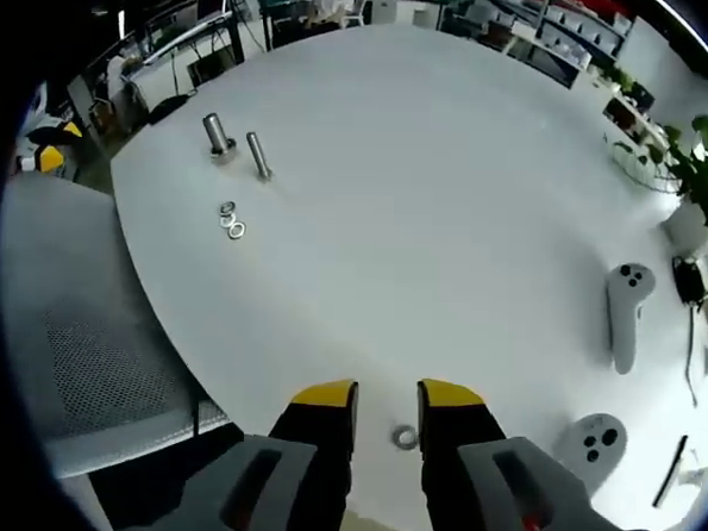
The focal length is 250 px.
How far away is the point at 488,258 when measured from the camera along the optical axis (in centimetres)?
19.7

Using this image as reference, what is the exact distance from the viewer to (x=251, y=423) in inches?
5.76

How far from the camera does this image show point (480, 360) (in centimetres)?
16.1

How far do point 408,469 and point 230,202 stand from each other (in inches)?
11.12

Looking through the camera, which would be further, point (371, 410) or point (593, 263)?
point (593, 263)

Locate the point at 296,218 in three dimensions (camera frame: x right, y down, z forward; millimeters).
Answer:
(-52, -42, 221)

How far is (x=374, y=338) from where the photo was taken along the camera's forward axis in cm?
17.3

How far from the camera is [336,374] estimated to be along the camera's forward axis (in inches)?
6.40

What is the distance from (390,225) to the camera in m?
0.214

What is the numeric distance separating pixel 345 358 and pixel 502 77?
0.695 metres

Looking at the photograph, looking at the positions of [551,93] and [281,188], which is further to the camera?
[551,93]

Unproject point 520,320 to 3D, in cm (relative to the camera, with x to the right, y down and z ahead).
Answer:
(13.6, 4.6, 17.2)

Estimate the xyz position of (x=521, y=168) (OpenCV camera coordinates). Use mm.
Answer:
(209, -126, 252)

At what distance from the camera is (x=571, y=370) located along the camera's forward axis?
0.146 m

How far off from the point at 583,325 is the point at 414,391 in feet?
0.596

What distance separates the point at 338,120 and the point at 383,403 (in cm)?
31.6

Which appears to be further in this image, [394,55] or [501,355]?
[394,55]

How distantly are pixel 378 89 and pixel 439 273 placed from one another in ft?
1.065

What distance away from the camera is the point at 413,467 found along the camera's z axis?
0.130 meters

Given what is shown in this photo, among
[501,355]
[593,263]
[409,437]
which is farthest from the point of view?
[593,263]

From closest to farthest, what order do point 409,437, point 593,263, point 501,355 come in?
1. point 409,437
2. point 501,355
3. point 593,263

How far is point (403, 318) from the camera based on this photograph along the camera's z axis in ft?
0.585

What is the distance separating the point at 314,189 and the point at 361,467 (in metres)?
0.238
